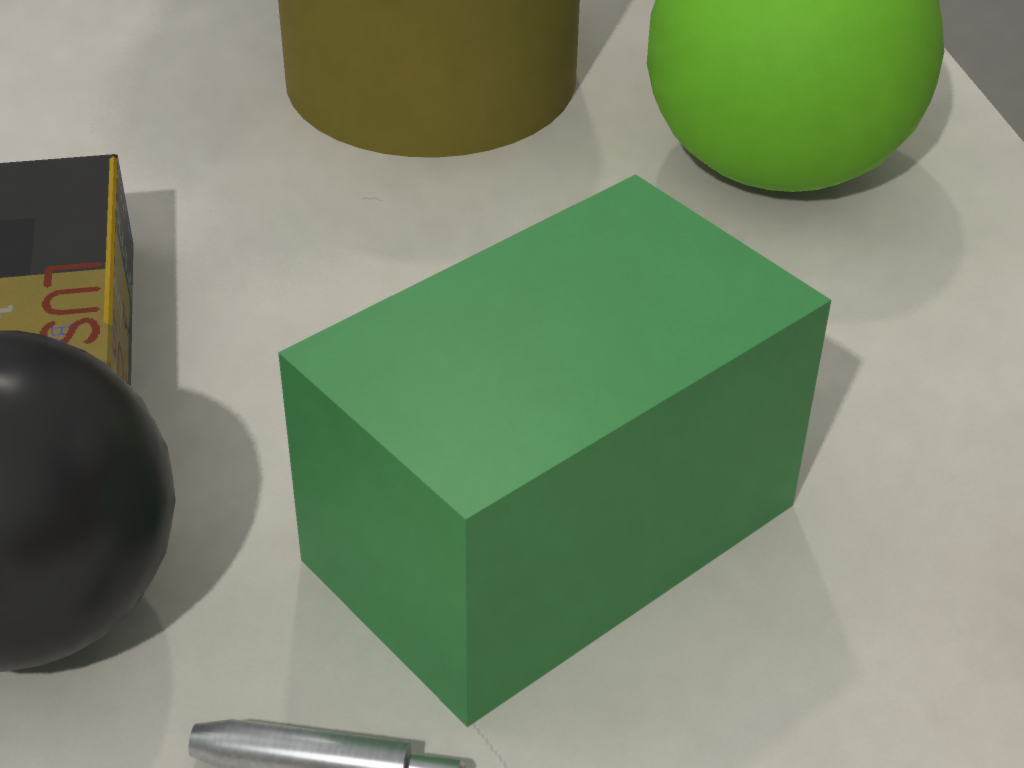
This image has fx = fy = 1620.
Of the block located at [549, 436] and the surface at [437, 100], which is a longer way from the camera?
the surface at [437, 100]
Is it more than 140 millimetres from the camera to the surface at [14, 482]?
yes
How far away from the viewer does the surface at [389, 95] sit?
about 456 millimetres
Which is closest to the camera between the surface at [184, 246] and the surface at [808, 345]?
the surface at [808, 345]
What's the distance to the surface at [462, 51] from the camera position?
about 446 millimetres
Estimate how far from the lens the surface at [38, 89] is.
about 493 millimetres
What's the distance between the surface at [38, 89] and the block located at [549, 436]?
about 267 millimetres
